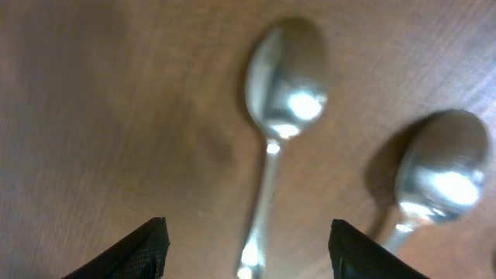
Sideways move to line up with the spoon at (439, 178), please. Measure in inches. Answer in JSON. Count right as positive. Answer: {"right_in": 4.3}
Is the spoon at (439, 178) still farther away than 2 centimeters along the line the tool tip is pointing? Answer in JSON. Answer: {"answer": true}
